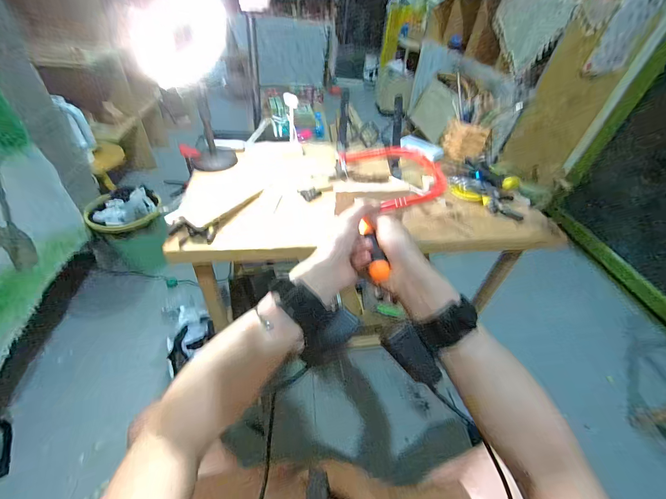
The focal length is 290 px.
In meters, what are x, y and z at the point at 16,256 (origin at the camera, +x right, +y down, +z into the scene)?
(-0.848, 0.019, 0.782)

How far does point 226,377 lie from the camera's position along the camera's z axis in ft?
0.905

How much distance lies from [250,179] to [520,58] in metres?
1.459

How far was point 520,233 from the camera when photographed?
60.3cm

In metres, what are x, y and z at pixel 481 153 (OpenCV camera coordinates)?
(0.400, -0.259, 0.782)

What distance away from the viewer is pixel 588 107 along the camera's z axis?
1.346 meters

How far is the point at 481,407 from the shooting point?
11.22 inches

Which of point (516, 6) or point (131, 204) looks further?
point (516, 6)

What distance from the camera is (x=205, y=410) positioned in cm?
26.5

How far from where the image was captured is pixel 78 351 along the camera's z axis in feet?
3.142

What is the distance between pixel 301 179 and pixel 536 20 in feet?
4.436

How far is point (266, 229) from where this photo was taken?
1.859ft

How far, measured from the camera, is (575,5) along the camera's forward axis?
104.9cm

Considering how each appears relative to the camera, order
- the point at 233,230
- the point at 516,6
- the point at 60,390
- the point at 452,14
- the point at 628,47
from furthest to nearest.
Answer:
1. the point at 452,14
2. the point at 516,6
3. the point at 628,47
4. the point at 60,390
5. the point at 233,230

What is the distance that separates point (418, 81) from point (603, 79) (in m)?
1.334

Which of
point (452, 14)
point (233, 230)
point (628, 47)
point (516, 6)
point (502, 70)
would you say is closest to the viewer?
point (233, 230)

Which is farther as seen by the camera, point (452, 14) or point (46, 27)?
point (452, 14)

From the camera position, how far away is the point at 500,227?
0.618 metres

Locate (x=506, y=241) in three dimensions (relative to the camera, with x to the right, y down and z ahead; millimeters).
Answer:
(359, -17, 605)

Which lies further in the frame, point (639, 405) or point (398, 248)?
point (639, 405)

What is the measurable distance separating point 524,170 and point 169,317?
1.831 meters

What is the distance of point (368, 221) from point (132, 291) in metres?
1.178

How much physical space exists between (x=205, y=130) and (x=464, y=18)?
196.8 centimetres
